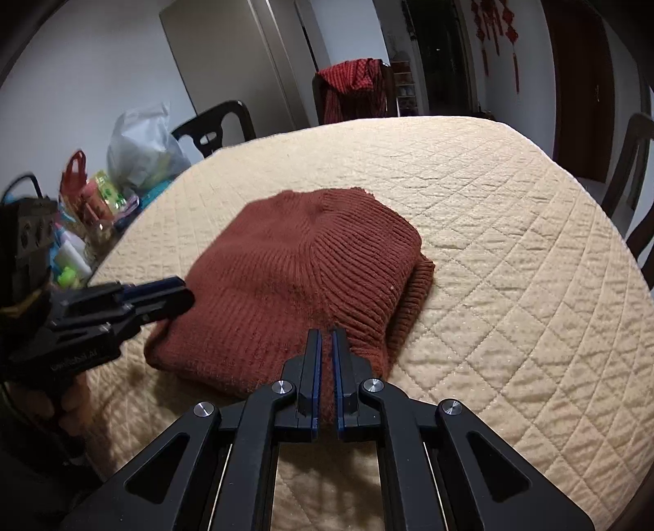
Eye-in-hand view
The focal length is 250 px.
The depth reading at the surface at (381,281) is 13.8 cm.
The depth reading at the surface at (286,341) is 12.7 cm.
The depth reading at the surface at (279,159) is 46.6 cm.
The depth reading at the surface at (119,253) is 40.6 cm.
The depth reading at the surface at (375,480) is 9.5 cm.
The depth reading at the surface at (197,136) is 81.1 cm.
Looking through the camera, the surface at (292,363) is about 9.3 cm away.
